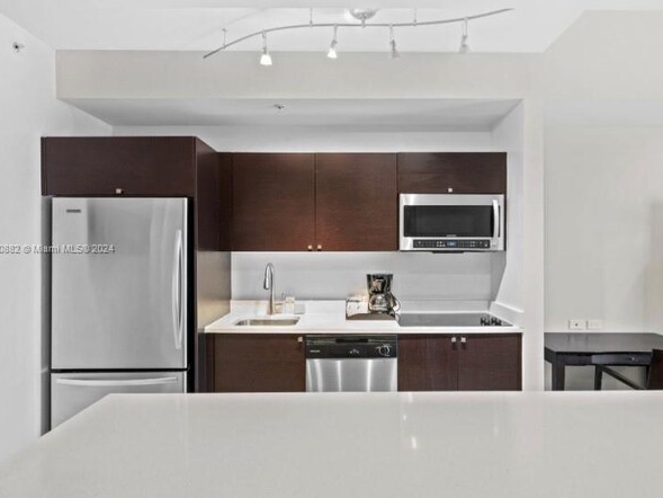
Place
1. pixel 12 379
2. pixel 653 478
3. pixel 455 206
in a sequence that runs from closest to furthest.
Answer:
pixel 653 478
pixel 12 379
pixel 455 206

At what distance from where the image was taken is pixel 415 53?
126 inches

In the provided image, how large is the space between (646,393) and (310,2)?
1.74 metres

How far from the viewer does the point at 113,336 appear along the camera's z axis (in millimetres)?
2979

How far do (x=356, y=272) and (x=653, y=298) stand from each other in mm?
2202

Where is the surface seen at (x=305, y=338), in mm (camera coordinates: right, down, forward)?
(-157, 542, 3245)

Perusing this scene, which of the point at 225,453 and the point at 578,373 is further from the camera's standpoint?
the point at 578,373

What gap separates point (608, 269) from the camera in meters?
3.98

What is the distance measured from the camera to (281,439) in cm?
111

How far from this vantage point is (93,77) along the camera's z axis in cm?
315

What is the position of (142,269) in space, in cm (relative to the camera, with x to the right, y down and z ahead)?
(-105, 12, 297)

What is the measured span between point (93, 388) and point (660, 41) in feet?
12.7

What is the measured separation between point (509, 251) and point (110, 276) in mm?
2454

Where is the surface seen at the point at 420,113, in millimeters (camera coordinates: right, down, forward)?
(581, -887, 3508)

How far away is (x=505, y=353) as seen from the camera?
324cm

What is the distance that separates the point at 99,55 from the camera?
10.3 feet

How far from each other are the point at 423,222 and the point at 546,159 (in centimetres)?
118

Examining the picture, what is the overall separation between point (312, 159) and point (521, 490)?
2.89 metres

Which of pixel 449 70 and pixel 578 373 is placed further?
pixel 578 373

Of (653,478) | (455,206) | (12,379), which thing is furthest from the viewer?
(455,206)

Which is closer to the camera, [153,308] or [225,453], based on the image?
[225,453]

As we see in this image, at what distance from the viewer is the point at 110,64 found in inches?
124

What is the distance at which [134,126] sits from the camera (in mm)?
3828
